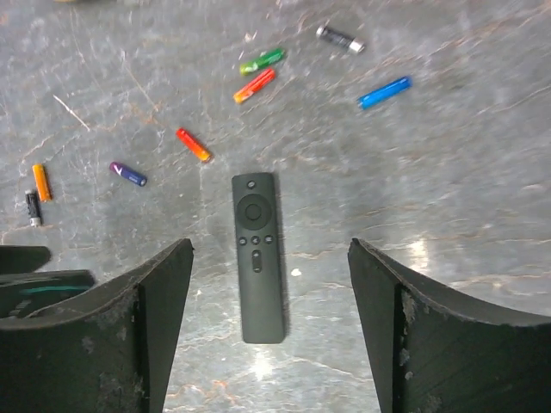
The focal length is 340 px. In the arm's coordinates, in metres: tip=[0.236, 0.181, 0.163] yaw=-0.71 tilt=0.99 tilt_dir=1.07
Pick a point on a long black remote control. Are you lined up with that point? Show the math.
Long black remote control: pixel (255, 206)
Spot straight below the gripper: (321, 240)
Offset right in the image ≈ -0.056 m
Offset up in the image ≈ 0.030 m
Image right, in the arm's axes = (cos(yaw), sin(yaw)) = (cos(-0.71), sin(-0.71)) = (0.758, -0.652)
Image up, in the arm's axes = (-sin(yaw), cos(yaw)) = (0.652, 0.758)
Move = offset right × image right + offset up × image up = -0.056 × (0.758, -0.652) + 0.030 × (0.652, 0.758) = (-0.023, 0.059) m
New position = tip + move = (0.236, 0.181) + (-0.023, 0.059) = (0.213, 0.240) m
Length of the move = √((-0.023)² + 0.059²) = 0.063 m
Lined up (within 0.02 m)? 0.063 ≥ 0.02, so no
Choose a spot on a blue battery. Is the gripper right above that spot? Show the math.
Blue battery: pixel (402, 83)
Spot straight below the gripper: (321, 240)
Offset right in the image ≈ 0.071 m
Offset up in the image ≈ 0.127 m
Image right, in the arm's axes = (cos(yaw), sin(yaw)) = (cos(-0.71), sin(-0.71)) = (0.758, -0.652)
Image up, in the arm's axes = (-sin(yaw), cos(yaw)) = (0.652, 0.758)
Move = offset right × image right + offset up × image up = 0.071 × (0.758, -0.652) + 0.127 × (0.652, 0.758) = (0.137, 0.050) m
New position = tip + move = (0.236, 0.181) + (0.137, 0.050) = (0.373, 0.231) m
Length of the move = √(0.137² + 0.050²) = 0.146 m
Lined up (within 0.02 m)? 0.146 ≥ 0.02, so no
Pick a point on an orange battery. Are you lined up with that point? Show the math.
Orange battery: pixel (45, 195)
Spot straight below the gripper: (321, 240)
Offset right in the image ≈ -0.308 m
Offset up in the image ≈ 0.050 m
Image right, in the arm's axes = (cos(yaw), sin(yaw)) = (cos(-0.71), sin(-0.71)) = (0.758, -0.652)
Image up, in the arm's axes = (-sin(yaw), cos(yaw)) = (0.652, 0.758)
Move = offset right × image right + offset up × image up = -0.308 × (0.758, -0.652) + 0.050 × (0.652, 0.758) = (-0.201, 0.239) m
New position = tip + move = (0.236, 0.181) + (-0.201, 0.239) = (0.035, 0.420) m
Length of the move = √((-0.201)² + 0.239²) = 0.312 m
Lined up (within 0.02 m)? 0.312 ≥ 0.02, so no
